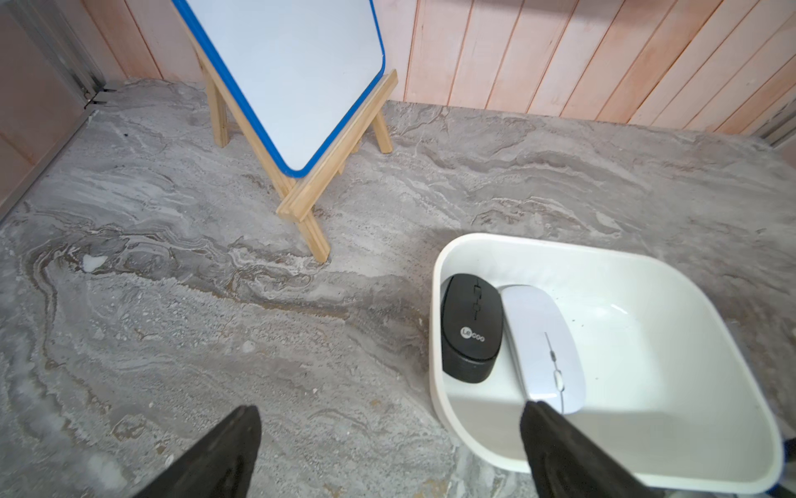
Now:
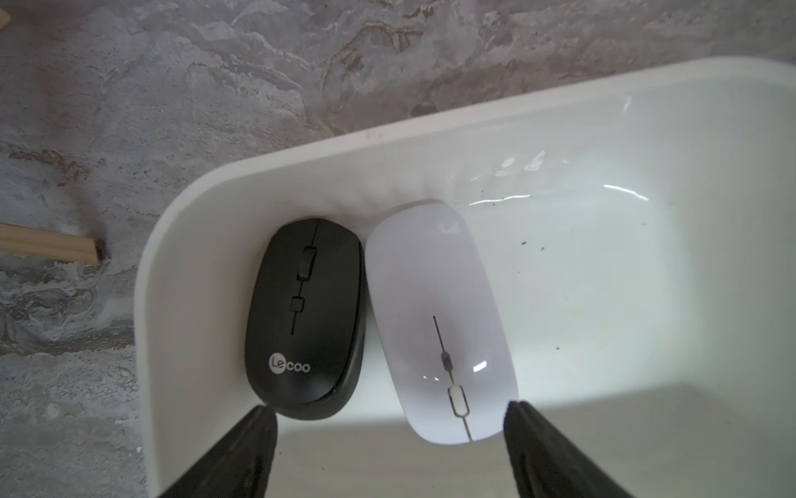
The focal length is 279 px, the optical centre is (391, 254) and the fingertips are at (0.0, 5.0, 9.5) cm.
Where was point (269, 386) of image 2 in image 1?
[454, 345]
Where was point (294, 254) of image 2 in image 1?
[470, 286]
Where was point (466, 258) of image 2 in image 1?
[554, 314]
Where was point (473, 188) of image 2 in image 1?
[550, 287]
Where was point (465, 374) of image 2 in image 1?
[561, 368]
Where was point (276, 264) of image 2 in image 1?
[460, 289]
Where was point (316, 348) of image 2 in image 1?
[487, 330]
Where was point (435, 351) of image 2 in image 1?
[546, 349]
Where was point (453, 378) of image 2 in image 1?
[557, 366]
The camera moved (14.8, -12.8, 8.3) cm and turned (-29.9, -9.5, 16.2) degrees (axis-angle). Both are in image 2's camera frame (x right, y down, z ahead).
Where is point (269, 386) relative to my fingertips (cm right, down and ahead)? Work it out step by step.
Match in image 1: (454, 345)
Lens distortion: small
Corrected for the turn = (454, 345) rotated by (29.9, 9.5, -16.2) degrees = (507, 169)
Parallax in x = 507 - 269 = 238 px
Pixels from centre = 507 - 391 = 116 px
Depth = (focal length * move right - pixels from centre * move ahead) / parallax = (279 * 14.8 - 116 * 8.3) / 238 = (4129.2 - 962.8) / 238 = 3166.4 / 238 = 13.3 cm
Right of the camera ≈ -5.8 cm
Down from the camera ≈ 5.9 cm
From the fingertips = (right, down, depth) - fingertips = (-5.8, 5.9, 13.3) - (0.0, 5.0, 9.5) = (-5.8, 0.9, 3.8) cm
Is that point where the fingertips would close? no
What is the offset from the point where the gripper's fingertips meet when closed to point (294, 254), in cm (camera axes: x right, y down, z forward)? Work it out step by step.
Match in image 1: (470, 286)
Lens distortion: small
Corrected for the turn = (470, 286) rotated by (29.9, 9.5, -16.2) degrees = (519, 95)
Parallax in x = 519 - 294 = 225 px
Pixels from centre = 519 - 391 = 128 px
Depth = (focal length * move right - pixels from centre * move ahead) / parallax = (279 * 14.8 - 128 * 8.3) / 225 = (4129.2 - 1062.4) / 225 = 3066.8 / 225 = 13.6 cm
Right of the camera = (x - centre x) * depth / focal length = (294 - 391) * 13.6 / 279 = -4.7 cm
Down from the camera = (y - centre y) * depth / focal length = (254 - 254) * 13.6 / 279 = 0.0 cm
From the fingertips = (right, down, depth) - fingertips = (-4.7, 0.0, 13.6) - (0.0, 5.0, 9.5) = (-4.7, -5.0, 4.1) cm
Is that point where the fingertips would close? no
